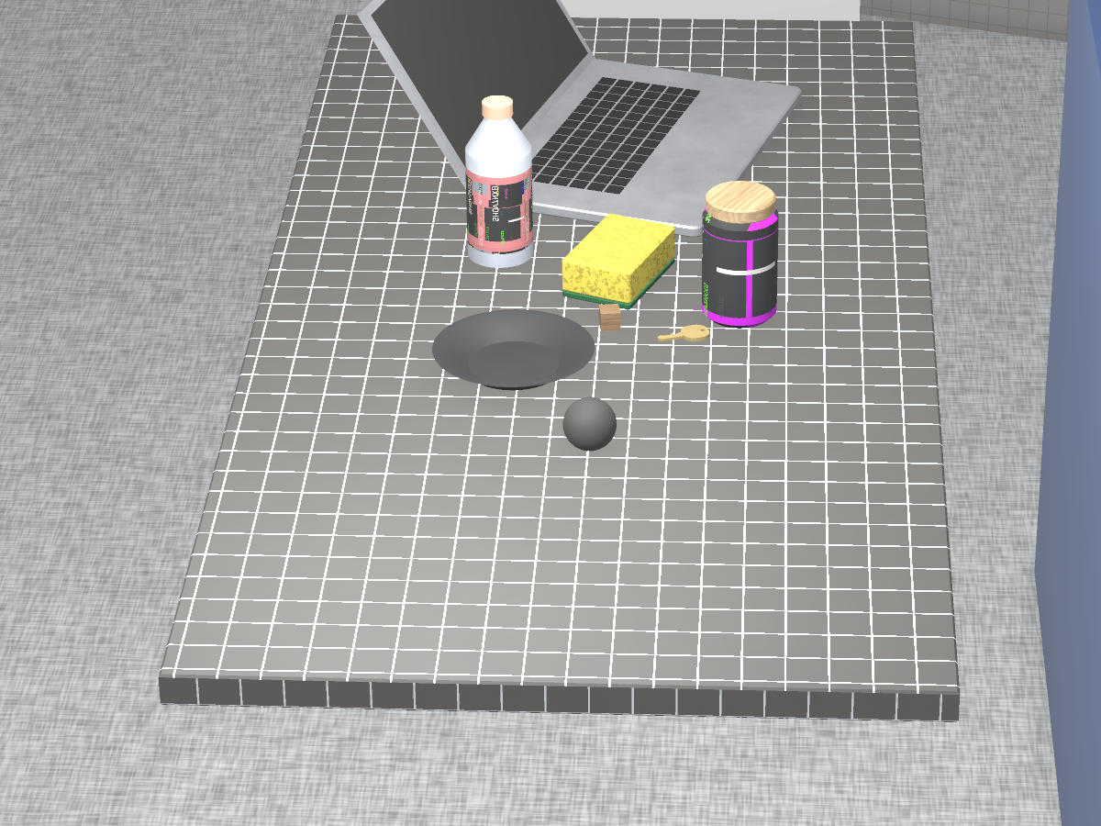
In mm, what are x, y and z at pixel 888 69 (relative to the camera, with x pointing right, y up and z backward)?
(368, 374, -4034)

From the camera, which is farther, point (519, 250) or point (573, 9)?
point (573, 9)

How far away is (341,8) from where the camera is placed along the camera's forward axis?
6.030 m

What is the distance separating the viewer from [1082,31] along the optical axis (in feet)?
13.013

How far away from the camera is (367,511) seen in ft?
10.607

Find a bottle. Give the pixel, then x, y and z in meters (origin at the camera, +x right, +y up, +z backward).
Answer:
[499, 189], at (-0.049, 0.216, -3.592)

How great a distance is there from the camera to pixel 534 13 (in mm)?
3966

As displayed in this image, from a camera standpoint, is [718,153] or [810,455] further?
[718,153]

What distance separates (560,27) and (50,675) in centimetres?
99.1

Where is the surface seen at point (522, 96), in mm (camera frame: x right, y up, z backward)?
(-29, 331, -3887)

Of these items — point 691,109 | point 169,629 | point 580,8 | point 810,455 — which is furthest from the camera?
point 580,8

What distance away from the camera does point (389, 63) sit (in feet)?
12.180

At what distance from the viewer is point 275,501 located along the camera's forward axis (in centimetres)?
325.0

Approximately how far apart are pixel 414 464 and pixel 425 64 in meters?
0.602

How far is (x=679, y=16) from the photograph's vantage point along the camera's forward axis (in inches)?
231.24

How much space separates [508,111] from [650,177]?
25.4 centimetres

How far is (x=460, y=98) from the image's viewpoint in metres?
3.786

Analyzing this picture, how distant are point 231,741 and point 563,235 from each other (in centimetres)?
84.1

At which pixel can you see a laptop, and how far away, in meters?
(577, 107), 3.926 meters
